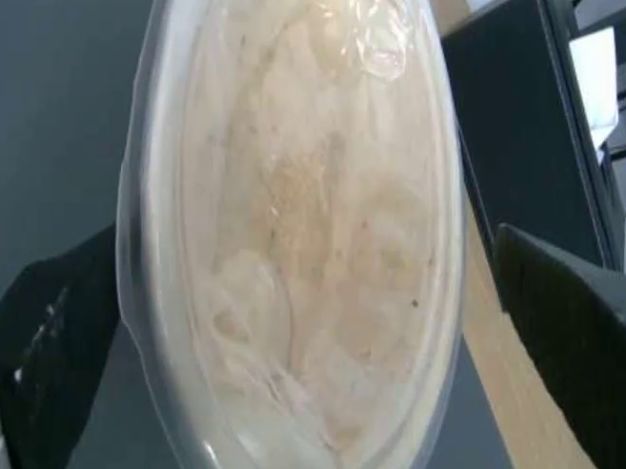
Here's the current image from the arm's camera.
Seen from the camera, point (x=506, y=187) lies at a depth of 0.402 m.
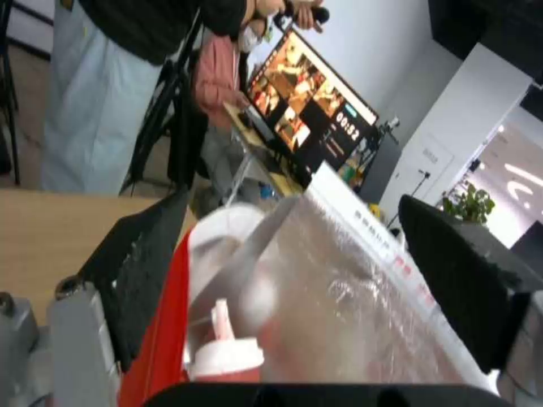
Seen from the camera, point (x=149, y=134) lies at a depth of 1.128 m.
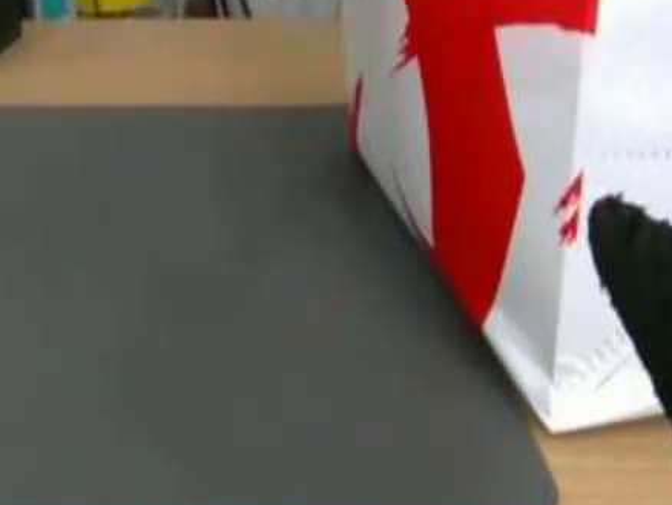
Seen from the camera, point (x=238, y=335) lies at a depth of 0.387 m.
